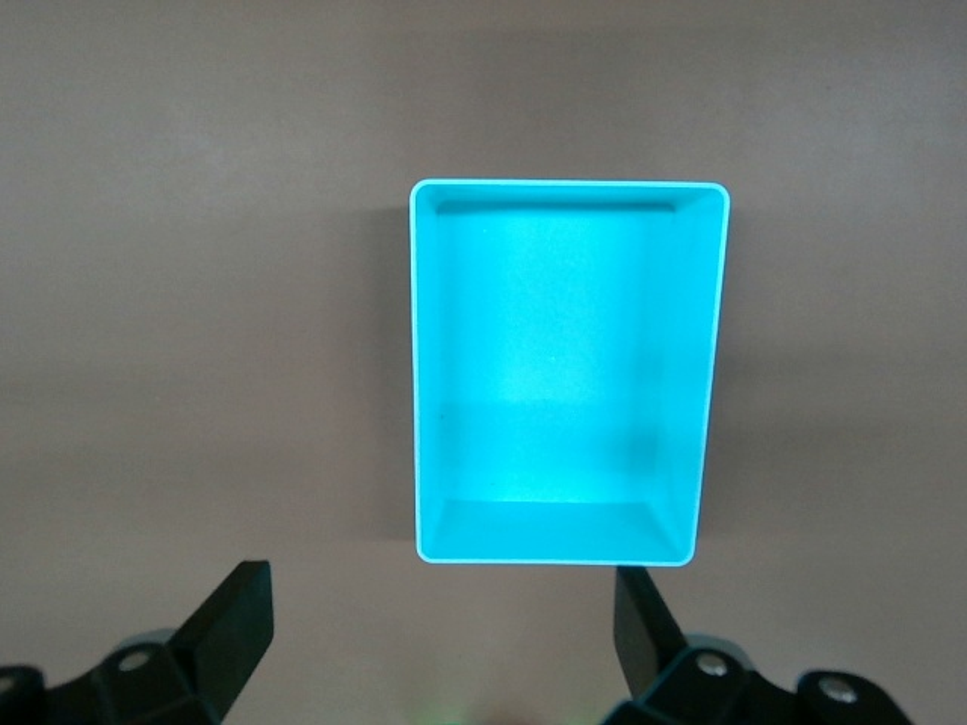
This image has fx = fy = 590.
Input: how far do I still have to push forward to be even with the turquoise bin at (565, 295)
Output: 381 millimetres
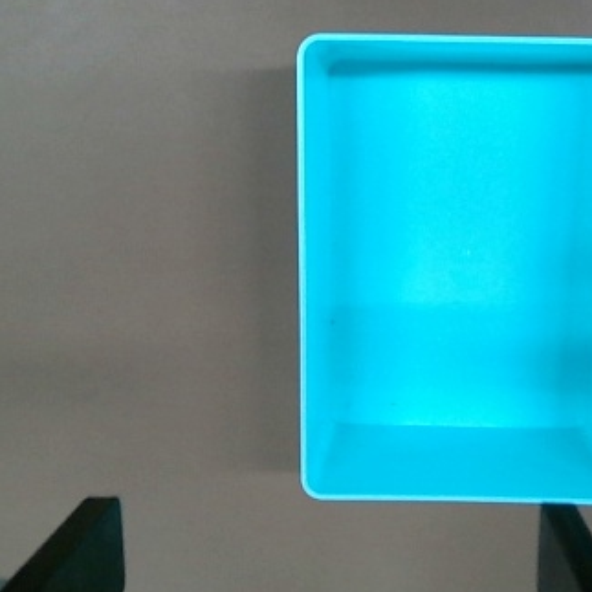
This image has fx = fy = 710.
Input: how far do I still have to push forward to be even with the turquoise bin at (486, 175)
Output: 381 millimetres
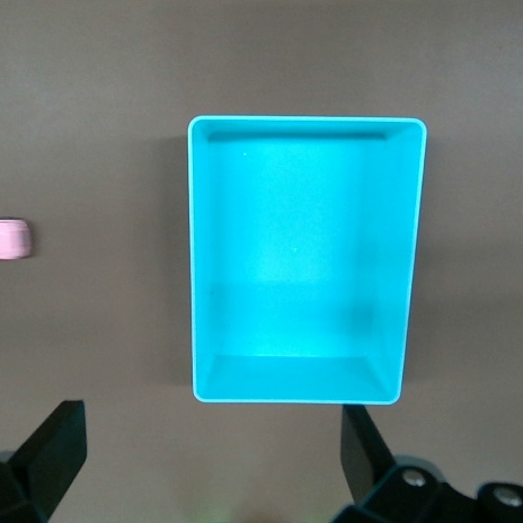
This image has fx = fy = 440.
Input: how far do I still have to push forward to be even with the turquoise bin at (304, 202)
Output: 380 millimetres
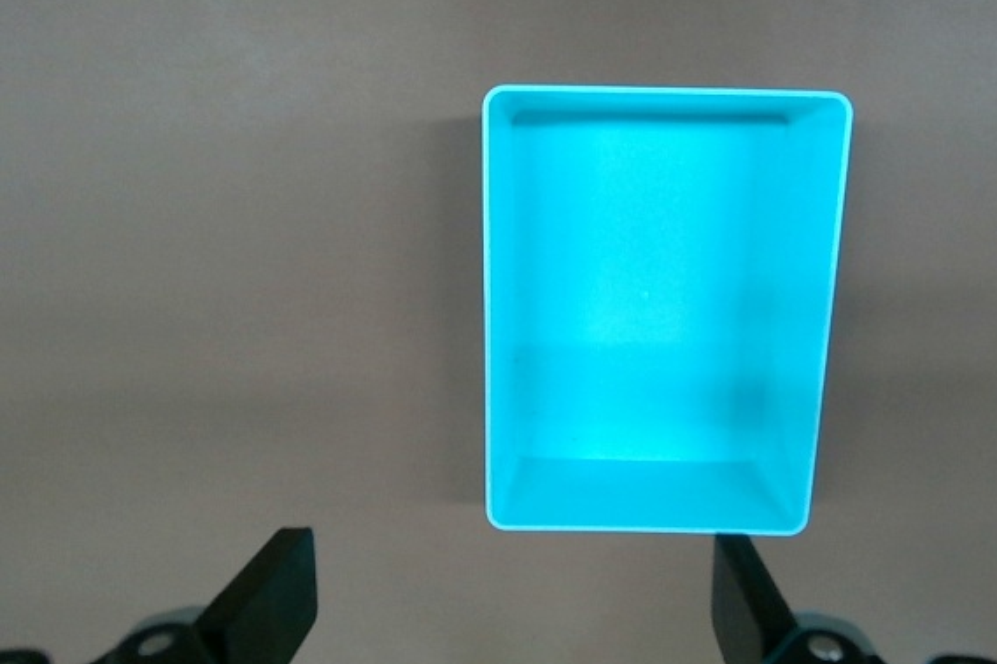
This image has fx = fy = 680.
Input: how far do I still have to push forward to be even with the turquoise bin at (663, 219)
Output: 381 millimetres
